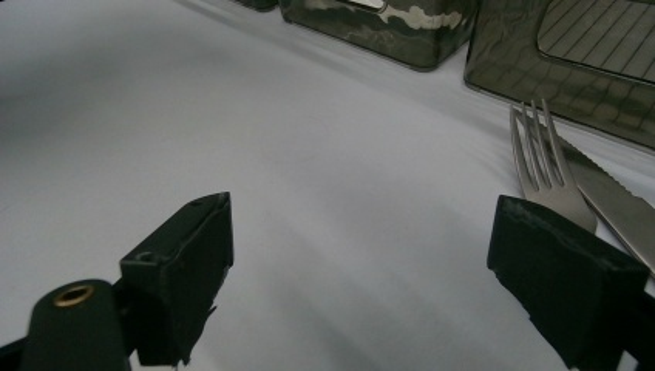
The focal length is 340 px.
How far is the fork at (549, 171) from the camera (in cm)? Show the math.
True size: about 2.4 cm
Edges: (521, 184), (567, 164)
Size in the image = sqrt((567 - 521)^2 + (184 - 164)^2) = 50 px
Depth = focal length * true size / size in the image = 340 * 2.4 / 50 = 16.3 cm
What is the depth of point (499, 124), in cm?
17.9
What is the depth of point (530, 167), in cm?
15.9
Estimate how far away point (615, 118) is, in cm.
15.6
